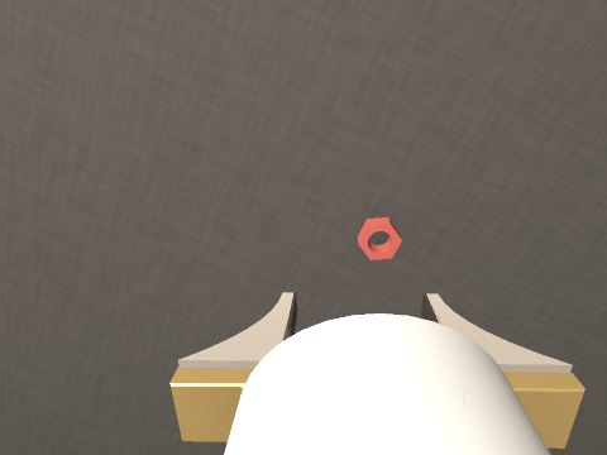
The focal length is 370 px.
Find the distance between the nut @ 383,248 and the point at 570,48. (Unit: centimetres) approx 12.1 cm
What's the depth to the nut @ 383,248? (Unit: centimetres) The depth is 19.3 cm.
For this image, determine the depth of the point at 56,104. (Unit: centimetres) I'd say 18.9 cm.
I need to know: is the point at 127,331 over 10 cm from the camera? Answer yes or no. yes
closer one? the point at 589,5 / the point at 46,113 I'd say the point at 589,5.
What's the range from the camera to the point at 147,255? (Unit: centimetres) About 21.6 cm from the camera.
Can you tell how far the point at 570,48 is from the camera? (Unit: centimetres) The camera is 15.5 cm from the point at 570,48.
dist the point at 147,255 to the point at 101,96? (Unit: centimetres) Roughly 8.6 cm.
